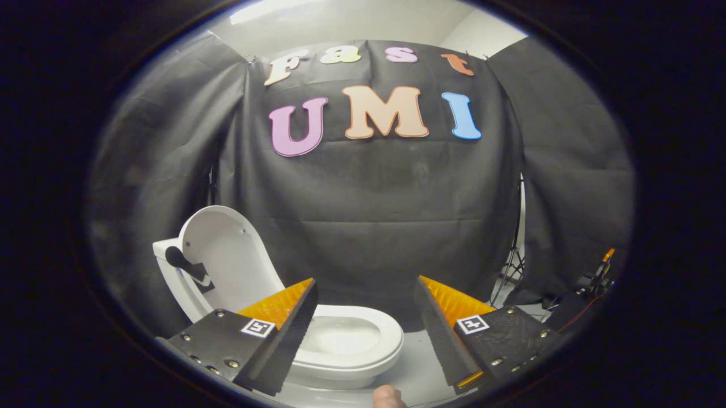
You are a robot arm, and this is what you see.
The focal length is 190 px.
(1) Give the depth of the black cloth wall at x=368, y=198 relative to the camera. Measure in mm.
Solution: ~740 mm.
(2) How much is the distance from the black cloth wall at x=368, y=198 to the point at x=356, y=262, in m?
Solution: ~0.315 m.
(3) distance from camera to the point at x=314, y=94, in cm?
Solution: ~70.7 cm.
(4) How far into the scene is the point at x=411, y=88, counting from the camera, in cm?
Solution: ~67.7 cm.
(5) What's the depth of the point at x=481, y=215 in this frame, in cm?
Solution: ~70.2 cm.
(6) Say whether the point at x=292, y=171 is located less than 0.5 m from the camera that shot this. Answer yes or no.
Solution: No.
